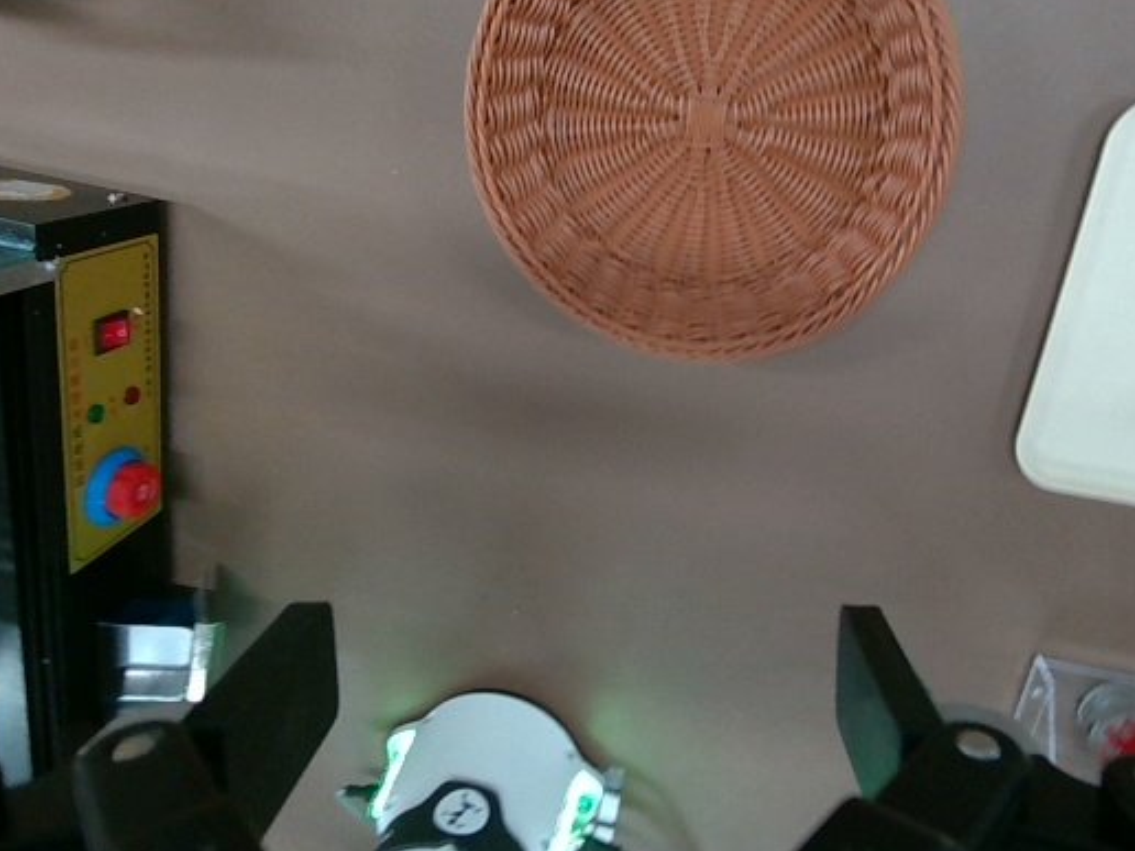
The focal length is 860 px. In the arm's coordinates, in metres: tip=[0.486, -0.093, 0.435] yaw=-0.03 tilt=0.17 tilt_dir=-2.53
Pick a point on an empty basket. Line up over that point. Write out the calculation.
Empty basket: pixel (713, 100)
Where the gripper would land: (723, 253)
Offset right in the image ~ -0.006 m
Offset up in the image ~ 0.099 m
Image right, in the arm's axes = (cos(yaw), sin(yaw)) = (cos(-0.03), sin(-0.03)) = (1.000, -0.030)
Image up, in the arm's axes = (-sin(yaw), cos(yaw)) = (0.030, 1.000)
Move = offset right * image right + offset up * image up = -0.006 * (1.000, -0.030) + 0.099 * (0.030, 1.000) = (-0.003, 0.099) m
Target = tip + move = (0.486, -0.093) + (-0.003, 0.099) = (0.483, 0.006) m
Distance to move = sqrt((-0.003)**2 + 0.099**2) = 0.099 m
Already lined up (within 0.02 m)? 0.099 >= 0.02, so no
